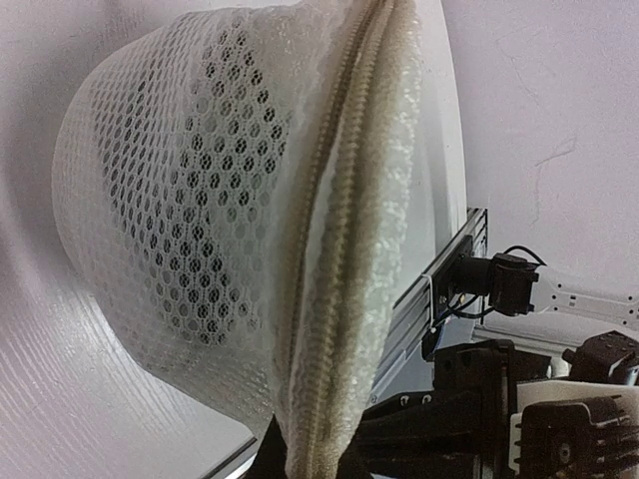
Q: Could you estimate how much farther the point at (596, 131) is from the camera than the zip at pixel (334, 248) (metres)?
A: Looks like 0.379 meters.
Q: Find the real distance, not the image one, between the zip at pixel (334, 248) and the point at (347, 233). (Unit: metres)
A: About 0.004 meters.
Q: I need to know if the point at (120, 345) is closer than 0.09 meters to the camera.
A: No.
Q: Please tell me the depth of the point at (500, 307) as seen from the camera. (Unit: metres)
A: It's roughly 0.452 meters from the lens.
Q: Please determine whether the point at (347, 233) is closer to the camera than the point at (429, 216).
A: Yes.
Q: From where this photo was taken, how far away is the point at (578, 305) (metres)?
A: That's 0.361 meters.
